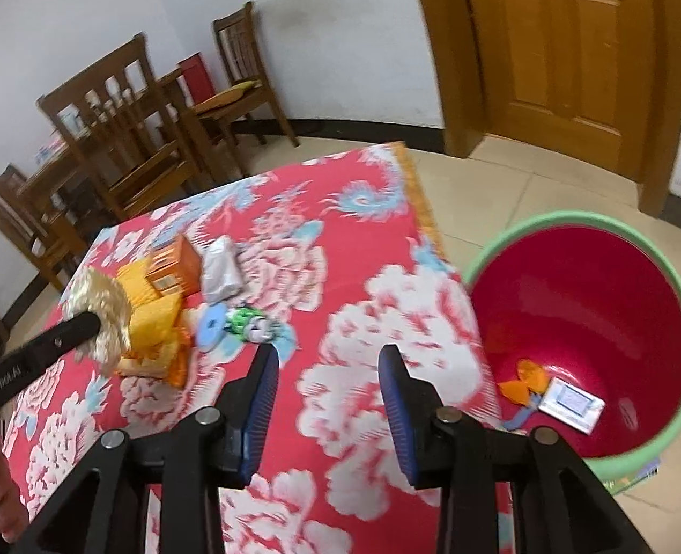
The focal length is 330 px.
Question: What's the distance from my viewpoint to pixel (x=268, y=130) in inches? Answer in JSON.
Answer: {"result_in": 81}

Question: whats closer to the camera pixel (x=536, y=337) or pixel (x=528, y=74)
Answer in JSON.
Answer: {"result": "pixel (x=536, y=337)"}

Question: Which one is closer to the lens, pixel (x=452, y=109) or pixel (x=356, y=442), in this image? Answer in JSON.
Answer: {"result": "pixel (x=356, y=442)"}

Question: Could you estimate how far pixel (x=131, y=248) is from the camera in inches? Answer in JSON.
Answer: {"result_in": 17}

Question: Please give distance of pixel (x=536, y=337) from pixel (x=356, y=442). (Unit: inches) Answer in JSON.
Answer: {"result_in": 13}

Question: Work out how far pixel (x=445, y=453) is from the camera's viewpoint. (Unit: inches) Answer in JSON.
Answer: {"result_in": 3}

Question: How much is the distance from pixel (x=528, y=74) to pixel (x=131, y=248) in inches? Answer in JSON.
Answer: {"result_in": 59}

